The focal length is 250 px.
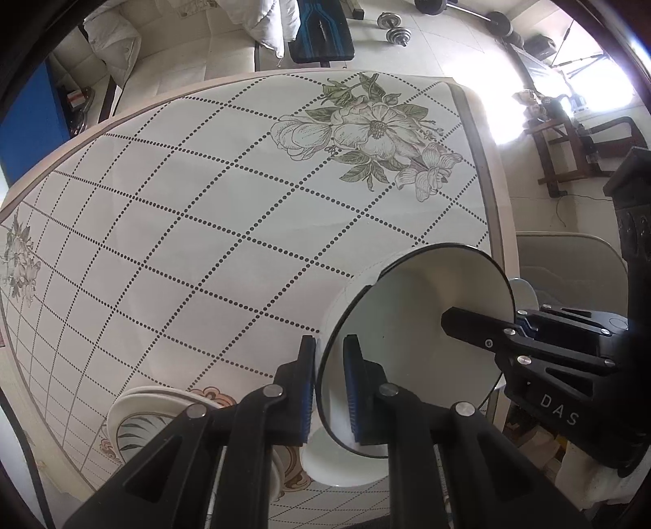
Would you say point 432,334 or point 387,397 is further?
point 432,334

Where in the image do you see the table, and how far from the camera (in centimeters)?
(204, 227), 19.8 centimeters

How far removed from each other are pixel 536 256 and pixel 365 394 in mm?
502

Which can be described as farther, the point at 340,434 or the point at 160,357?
the point at 160,357

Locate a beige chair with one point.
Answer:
[569,260]

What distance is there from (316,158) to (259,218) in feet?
0.245

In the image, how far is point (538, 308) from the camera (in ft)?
0.630

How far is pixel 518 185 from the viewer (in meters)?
1.107

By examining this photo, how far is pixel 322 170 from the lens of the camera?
21.0 centimetres

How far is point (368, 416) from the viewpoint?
7.0 centimetres

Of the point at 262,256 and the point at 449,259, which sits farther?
the point at 262,256

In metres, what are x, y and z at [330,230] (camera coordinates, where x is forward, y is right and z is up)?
(0.218, 0.003, 0.041)

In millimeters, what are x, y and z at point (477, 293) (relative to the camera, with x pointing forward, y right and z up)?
(122, 84, -9)

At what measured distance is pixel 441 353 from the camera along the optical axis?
0.147 metres

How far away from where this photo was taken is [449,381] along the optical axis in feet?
0.456

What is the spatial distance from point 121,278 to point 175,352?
0.306ft

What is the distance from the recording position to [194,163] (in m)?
0.189

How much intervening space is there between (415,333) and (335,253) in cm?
10.3

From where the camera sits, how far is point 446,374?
141 mm
